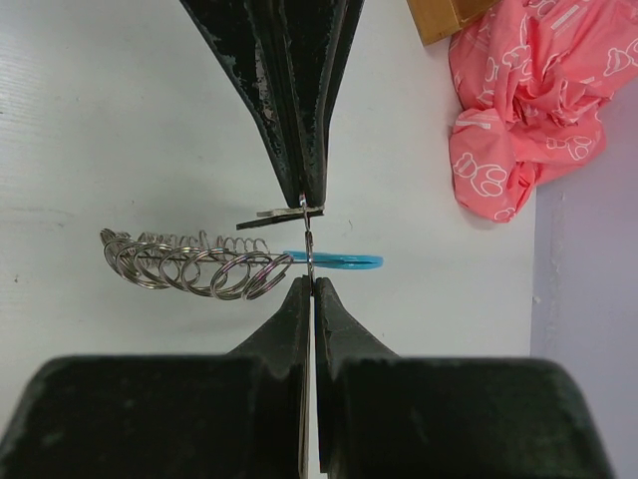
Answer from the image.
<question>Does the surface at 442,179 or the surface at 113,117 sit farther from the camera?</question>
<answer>The surface at 442,179.</answer>
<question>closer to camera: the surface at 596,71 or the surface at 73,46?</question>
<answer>The surface at 73,46.</answer>
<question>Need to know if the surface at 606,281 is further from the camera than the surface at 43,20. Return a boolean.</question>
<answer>True</answer>
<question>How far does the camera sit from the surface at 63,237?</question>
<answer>24.3 centimeters.</answer>
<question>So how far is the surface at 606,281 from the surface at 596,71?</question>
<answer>29.1 centimeters.</answer>
